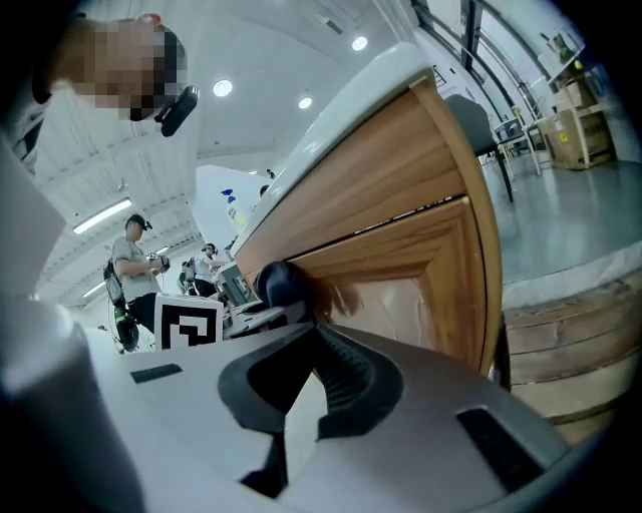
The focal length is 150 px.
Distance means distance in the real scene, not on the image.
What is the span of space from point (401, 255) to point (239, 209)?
0.49 meters

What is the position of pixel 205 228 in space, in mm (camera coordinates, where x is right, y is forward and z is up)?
(-2454, 2813, 487)

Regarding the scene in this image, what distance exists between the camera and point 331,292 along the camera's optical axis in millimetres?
204

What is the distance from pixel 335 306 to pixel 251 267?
0.27 m

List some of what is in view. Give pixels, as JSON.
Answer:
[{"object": "dark chair", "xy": [485, 131]}]

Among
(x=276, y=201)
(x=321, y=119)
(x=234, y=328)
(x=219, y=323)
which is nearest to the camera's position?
(x=321, y=119)

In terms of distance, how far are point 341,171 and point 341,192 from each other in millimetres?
17

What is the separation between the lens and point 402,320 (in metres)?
0.14

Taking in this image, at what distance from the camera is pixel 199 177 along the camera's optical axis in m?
2.90

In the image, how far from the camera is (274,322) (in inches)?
6.94

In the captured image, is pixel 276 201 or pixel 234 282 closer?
pixel 276 201

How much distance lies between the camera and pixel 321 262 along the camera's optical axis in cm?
17.9

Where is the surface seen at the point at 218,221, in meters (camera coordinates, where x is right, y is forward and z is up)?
(-2.277, 3.040, 0.670)

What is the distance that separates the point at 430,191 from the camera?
7.8 centimetres

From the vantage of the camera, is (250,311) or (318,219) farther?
(250,311)

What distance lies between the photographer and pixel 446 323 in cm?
10.1

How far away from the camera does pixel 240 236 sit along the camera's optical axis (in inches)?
13.32

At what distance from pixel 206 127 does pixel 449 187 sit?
6.27m
